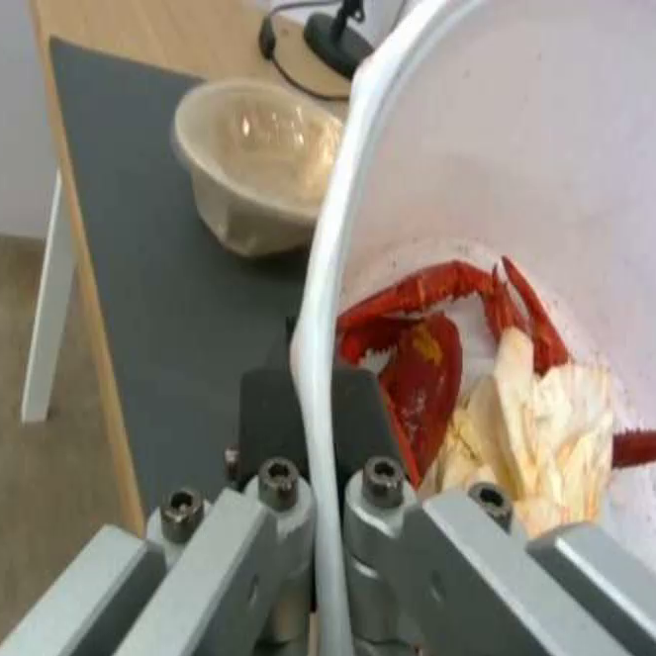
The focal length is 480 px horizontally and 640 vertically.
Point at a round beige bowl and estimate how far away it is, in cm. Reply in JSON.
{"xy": [257, 146], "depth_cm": 47.1}
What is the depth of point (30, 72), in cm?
115.8
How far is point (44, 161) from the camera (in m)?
1.302
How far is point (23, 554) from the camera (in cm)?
95.5
